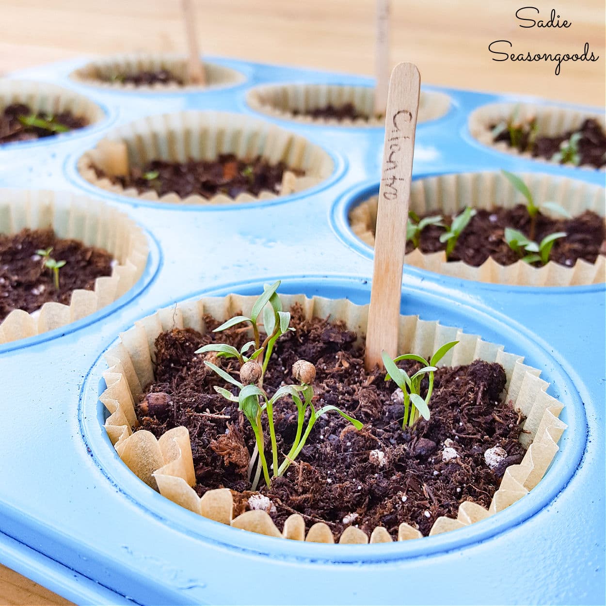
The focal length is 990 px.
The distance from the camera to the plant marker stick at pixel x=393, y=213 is 19 cm.
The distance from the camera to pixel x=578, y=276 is 23 cm.
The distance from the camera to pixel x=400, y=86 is 17 cm.
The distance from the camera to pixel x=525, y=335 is 20 cm.
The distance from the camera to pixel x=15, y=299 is 24 cm.
